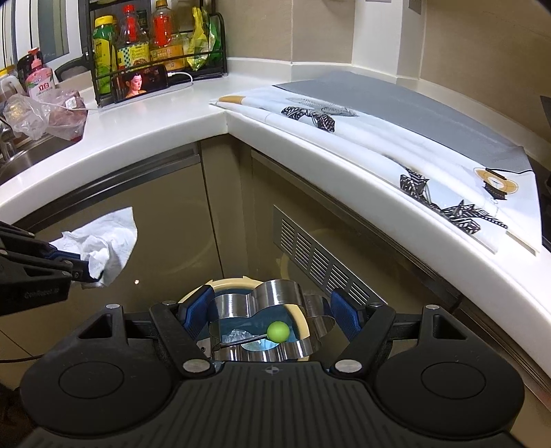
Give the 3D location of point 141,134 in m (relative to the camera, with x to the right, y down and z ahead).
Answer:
(-0.189, -0.136, 0.312)

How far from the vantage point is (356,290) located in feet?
1.025

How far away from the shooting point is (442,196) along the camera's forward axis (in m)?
0.172

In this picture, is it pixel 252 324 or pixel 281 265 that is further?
pixel 281 265

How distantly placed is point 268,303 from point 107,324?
71mm

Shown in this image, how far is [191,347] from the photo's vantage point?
64 mm

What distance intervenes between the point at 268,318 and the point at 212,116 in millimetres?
337

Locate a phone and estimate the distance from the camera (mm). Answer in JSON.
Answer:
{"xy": [141, 82], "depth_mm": 550}

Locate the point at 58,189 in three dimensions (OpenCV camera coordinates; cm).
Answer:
(-30.0, -5.7, 25.9)

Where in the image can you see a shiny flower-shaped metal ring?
(275, 299)

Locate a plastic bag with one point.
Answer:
(51,114)

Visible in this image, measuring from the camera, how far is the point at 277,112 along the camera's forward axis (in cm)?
30.7

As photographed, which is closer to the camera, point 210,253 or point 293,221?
point 293,221

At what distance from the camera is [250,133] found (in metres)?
0.331

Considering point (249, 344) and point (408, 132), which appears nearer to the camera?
point (249, 344)

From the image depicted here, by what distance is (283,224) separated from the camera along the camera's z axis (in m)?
0.406

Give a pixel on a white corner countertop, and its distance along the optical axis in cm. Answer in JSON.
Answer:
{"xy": [165, 114], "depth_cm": 38.5}

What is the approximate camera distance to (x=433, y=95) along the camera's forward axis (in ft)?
1.818

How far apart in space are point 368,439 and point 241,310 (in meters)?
0.091

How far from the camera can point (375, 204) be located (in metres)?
0.211

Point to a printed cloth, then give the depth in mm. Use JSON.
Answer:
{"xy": [395, 145], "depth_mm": 238}

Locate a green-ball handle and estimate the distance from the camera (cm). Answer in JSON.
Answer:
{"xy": [278, 331], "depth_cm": 11.8}

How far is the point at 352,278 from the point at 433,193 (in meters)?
0.165
